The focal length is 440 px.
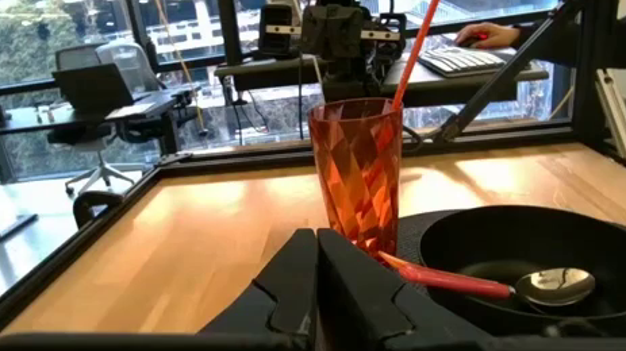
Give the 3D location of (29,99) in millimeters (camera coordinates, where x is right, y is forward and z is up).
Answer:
(-2269, 3283, 610)

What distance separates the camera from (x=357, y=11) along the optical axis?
0.522 meters

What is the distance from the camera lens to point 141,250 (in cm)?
53.0

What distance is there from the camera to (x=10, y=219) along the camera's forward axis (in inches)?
110.64

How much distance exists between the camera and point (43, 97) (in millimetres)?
3286

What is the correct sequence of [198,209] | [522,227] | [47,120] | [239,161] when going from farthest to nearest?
[47,120] > [239,161] > [198,209] > [522,227]

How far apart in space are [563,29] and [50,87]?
11.719 feet

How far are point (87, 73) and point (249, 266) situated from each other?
206.1 centimetres

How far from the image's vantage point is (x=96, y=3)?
3103mm

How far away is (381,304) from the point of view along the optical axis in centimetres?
6.8

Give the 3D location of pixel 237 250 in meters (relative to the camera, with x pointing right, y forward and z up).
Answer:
(-0.090, 0.510, -0.088)

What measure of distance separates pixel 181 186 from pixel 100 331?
1.204ft

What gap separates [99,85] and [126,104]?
166 mm

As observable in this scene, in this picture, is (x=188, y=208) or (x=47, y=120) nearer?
(x=188, y=208)

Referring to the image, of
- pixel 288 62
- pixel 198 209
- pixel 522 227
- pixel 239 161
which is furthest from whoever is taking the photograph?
pixel 288 62

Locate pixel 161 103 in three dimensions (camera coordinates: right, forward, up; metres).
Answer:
(-0.760, 2.126, 0.361)

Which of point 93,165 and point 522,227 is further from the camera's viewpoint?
point 93,165

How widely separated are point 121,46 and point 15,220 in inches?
55.03

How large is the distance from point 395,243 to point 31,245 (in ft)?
8.966

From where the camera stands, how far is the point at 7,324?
40.3 cm

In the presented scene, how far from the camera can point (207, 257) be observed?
0.502 m

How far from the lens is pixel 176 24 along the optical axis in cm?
317.1

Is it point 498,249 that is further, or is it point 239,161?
point 239,161
